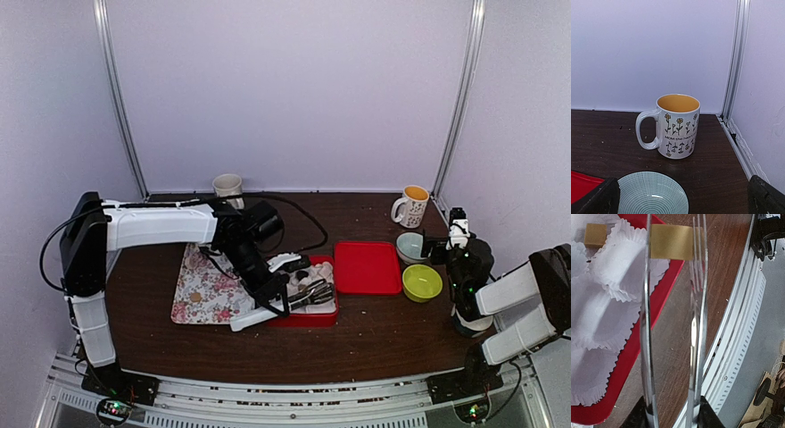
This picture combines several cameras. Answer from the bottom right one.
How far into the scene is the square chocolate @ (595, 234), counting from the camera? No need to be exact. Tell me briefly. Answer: It's 0.11 m away.
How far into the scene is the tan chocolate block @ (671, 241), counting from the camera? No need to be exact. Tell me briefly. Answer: 0.07 m from the camera.
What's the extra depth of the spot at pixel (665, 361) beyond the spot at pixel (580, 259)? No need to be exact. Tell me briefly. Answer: 0.09 m farther.
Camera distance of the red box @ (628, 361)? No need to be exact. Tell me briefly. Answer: 0.11 m from the camera.
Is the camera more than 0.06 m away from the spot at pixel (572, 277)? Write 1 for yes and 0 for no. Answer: 1
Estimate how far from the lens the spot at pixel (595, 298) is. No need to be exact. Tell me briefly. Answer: I'd say 0.12 m.
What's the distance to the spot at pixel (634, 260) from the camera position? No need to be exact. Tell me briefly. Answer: 0.14 m from the camera.
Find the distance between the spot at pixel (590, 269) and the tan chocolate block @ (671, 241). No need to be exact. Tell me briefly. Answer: Somewhere around 0.08 m.
